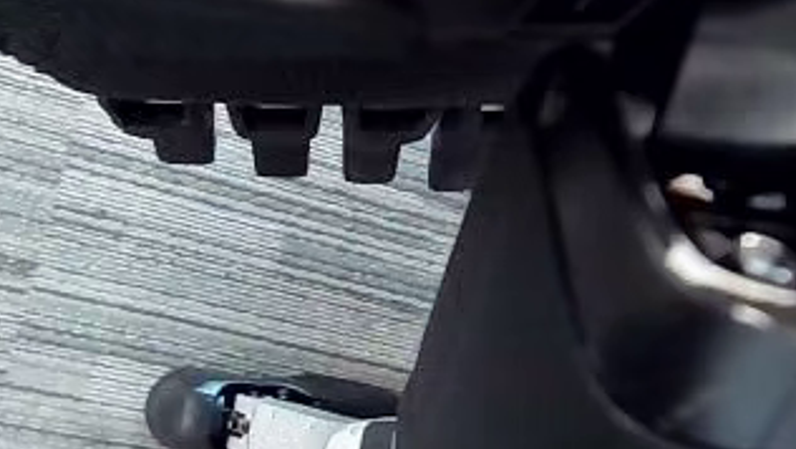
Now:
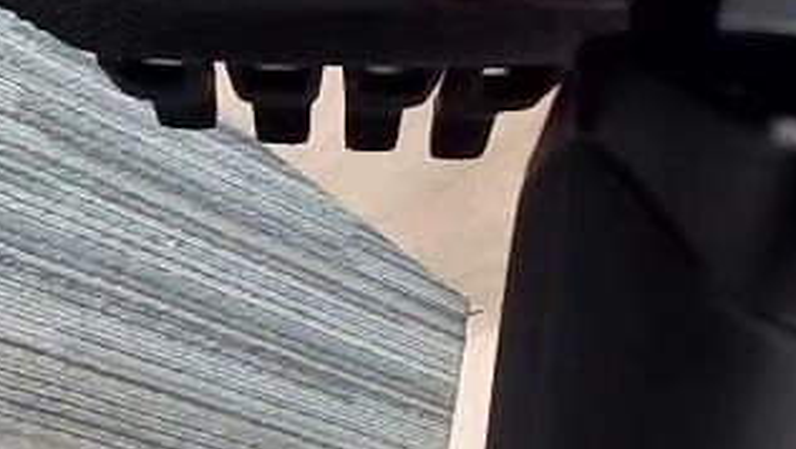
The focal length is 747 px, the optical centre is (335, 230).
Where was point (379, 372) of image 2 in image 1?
hidden
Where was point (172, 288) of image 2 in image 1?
hidden
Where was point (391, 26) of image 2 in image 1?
on the gripper
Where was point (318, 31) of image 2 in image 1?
on the gripper
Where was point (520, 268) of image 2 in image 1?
on the gripper
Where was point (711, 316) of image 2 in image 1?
on the gripper
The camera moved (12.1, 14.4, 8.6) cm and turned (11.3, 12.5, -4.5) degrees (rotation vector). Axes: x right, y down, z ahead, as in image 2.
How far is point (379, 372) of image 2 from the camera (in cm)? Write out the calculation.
Same point in image 1: hidden, so can't triangulate
Depth ≈ 53.3 cm
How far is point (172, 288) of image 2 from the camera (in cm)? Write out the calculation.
Same point in image 1: hidden, so can't triangulate
Depth ≈ 47.3 cm
